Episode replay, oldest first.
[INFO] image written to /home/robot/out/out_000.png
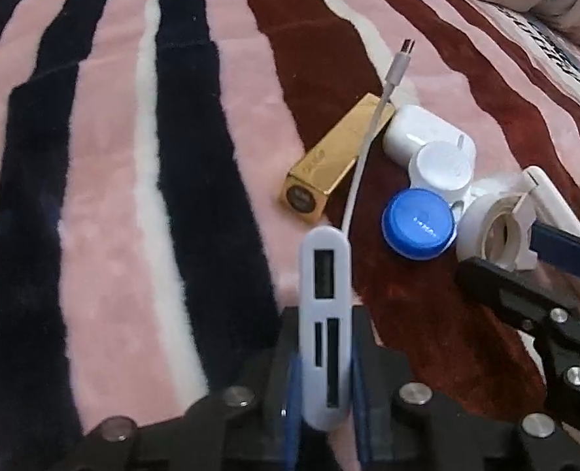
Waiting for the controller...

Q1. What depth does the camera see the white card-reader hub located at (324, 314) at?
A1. I'd say 10.6cm.

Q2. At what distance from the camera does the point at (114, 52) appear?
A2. Depth: 18.2cm.

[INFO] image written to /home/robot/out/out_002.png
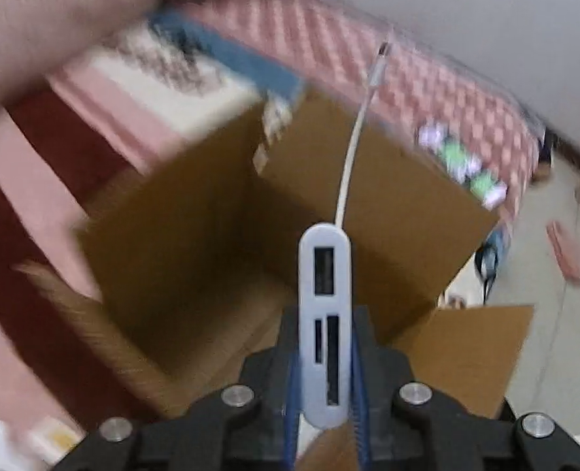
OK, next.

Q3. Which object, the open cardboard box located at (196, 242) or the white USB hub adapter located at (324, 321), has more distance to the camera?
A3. It would be the open cardboard box.

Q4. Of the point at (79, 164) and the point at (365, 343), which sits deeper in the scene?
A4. The point at (79, 164) is deeper.

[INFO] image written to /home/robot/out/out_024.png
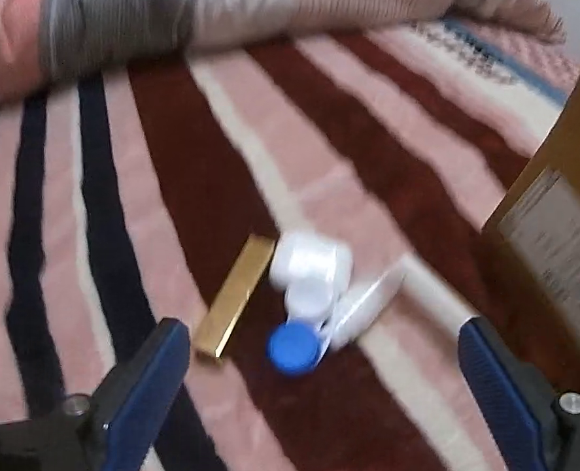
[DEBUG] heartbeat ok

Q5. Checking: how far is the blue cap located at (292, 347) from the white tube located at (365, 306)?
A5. Best guess: 5.5cm.

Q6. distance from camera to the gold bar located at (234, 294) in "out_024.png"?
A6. Looks like 23.9cm.

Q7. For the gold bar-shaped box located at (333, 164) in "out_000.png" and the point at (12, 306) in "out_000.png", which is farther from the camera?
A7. The gold bar-shaped box located at (333, 164) in "out_000.png" is further away.

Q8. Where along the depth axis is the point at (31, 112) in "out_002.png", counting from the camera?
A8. About 43.3cm.

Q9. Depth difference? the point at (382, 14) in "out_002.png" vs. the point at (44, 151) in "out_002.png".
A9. The point at (382, 14) in "out_002.png" is farther by 137.6cm.

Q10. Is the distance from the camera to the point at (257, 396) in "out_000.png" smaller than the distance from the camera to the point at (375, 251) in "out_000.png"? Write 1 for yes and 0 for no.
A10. 1

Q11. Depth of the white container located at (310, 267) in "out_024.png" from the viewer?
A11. About 25.7cm from the camera.

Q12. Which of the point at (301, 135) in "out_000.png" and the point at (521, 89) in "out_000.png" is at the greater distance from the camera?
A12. The more distant is the point at (521, 89) in "out_000.png".

